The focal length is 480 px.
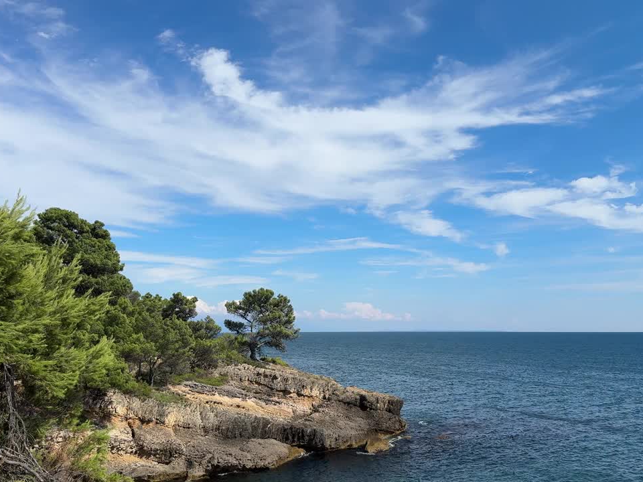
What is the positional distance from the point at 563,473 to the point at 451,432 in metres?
15.0

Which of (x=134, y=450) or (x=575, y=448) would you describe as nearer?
(x=134, y=450)

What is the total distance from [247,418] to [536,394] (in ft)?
179

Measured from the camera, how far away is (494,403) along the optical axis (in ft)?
233

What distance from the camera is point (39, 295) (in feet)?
72.9

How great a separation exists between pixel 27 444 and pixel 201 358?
36.0 m

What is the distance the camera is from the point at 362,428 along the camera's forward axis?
2018 inches

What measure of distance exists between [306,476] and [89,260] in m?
30.0

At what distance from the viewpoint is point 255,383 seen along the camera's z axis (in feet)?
190

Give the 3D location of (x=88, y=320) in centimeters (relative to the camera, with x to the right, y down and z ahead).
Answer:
(-1435, 493, 2987)

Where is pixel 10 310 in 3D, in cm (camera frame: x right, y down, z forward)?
(-1313, 296, 2053)

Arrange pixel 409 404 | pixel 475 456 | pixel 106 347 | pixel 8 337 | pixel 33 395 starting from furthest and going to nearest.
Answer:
pixel 409 404 → pixel 475 456 → pixel 106 347 → pixel 33 395 → pixel 8 337

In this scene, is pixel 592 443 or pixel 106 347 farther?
pixel 592 443

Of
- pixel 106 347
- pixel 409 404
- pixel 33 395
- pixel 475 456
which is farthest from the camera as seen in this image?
pixel 409 404

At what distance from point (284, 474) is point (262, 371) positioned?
20.0 m

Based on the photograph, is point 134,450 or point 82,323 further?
point 134,450

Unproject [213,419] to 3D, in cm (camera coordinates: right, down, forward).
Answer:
(-965, 1604, 4353)

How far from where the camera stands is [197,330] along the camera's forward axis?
64428 mm

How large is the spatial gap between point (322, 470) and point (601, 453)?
2678 centimetres

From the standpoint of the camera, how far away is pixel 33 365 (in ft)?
68.9

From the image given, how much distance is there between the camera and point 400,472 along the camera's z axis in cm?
4151

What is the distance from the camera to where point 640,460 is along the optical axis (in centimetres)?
4361

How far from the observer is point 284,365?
76.8 metres
